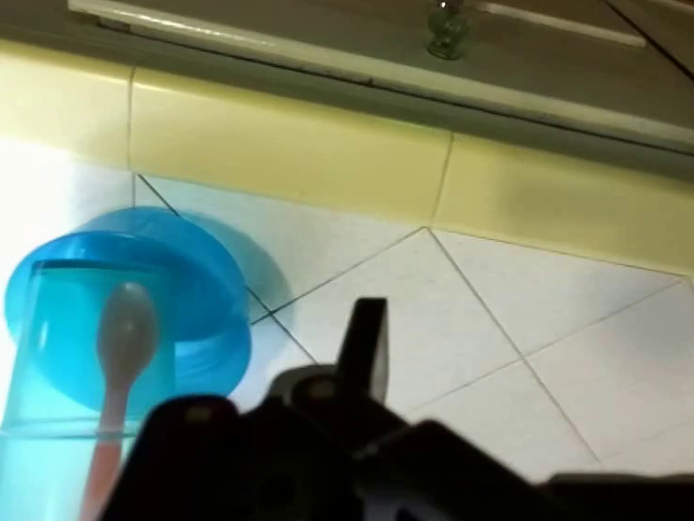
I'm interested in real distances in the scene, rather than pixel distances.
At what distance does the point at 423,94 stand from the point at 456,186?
99mm

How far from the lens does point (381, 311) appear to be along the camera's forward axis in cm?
15.0

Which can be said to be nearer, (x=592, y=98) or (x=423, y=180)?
(x=423, y=180)

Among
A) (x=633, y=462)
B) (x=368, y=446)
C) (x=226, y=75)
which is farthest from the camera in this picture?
(x=633, y=462)

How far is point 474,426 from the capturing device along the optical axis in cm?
44.1

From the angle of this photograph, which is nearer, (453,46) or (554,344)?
(554,344)

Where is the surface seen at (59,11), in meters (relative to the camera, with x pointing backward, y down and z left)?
(-0.400, -0.137, 0.156)

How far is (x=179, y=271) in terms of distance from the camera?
354 mm

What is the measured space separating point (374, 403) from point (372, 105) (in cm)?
25.7

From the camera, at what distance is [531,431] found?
440 mm

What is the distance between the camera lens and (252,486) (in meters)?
0.12

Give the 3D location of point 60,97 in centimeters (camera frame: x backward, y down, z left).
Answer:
(-34.4, -7.7, 13.4)

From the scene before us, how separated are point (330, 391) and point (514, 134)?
0.26 m

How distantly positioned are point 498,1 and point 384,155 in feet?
1.34

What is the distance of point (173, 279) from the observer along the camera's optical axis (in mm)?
357

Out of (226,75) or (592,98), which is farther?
(592,98)

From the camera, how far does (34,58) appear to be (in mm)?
337

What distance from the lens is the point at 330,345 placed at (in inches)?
16.49

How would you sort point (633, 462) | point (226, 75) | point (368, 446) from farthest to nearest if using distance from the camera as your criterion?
1. point (633, 462)
2. point (226, 75)
3. point (368, 446)

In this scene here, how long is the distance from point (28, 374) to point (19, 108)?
0.417 ft

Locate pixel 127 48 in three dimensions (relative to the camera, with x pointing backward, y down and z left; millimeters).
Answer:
(-352, -104, 106)

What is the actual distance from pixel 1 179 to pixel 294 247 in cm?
15.1

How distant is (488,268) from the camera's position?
379 mm
